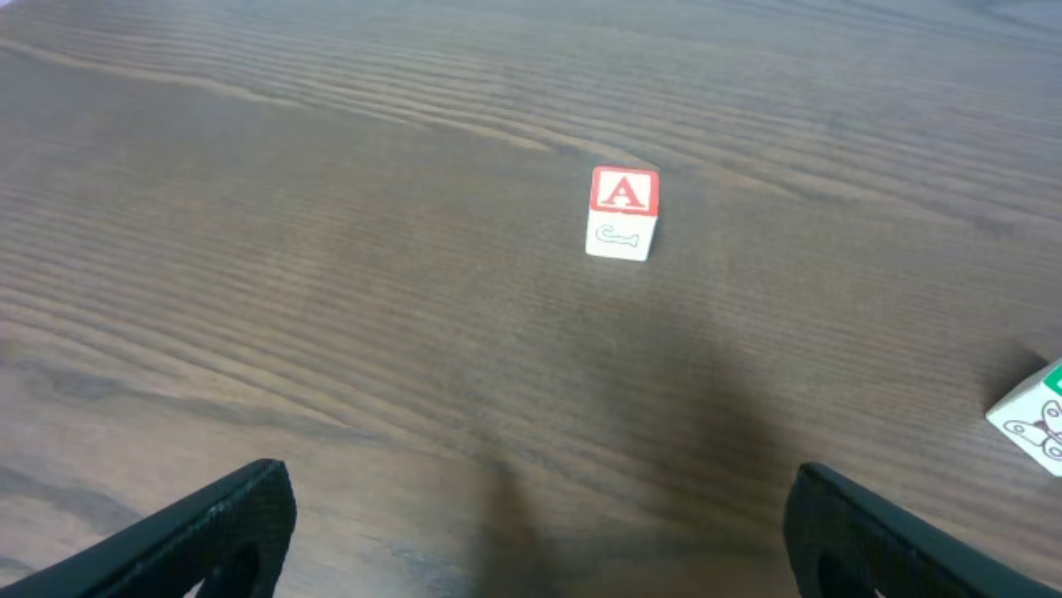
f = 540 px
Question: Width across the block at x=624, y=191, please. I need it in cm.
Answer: 3.0cm

